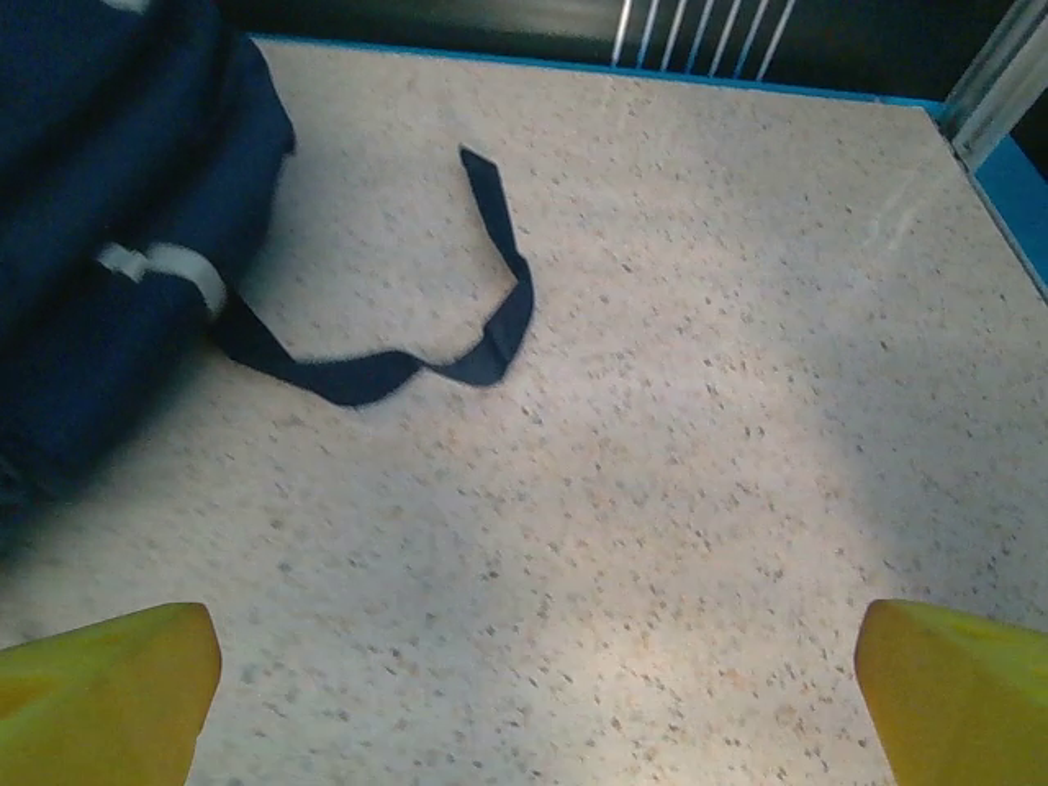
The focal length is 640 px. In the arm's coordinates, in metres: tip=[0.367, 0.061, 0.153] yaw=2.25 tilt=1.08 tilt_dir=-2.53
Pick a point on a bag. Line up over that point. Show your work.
Bag: pixel (148, 138)
Going straight down, the gripper lands at: (484, 756)
Gap right in the picture ≈ -0.139 m
Gap up in the picture ≈ 0.194 m
Picture right, in the arm's axes = (cos(yaw), sin(yaw)) = (cos(2.25), sin(2.25)) = (-0.628, 0.778)
Picture up, in the arm's axes = (-sin(yaw), cos(yaw)) = (-0.778, -0.628)
Move = gap right × picture right + gap up × picture up = -0.139 × (-0.628, 0.778) + 0.194 × (-0.778, -0.628) = (-0.064, -0.230) m
Target = tip + move = (0.367, 0.061) + (-0.064, -0.230) = (0.303, -0.169) m
Distance to move = √((-0.064)² + (-0.230)²) = 0.239 m
Lined up before moving (within 0.02 m)? 0.239 ≥ 0.02, so no
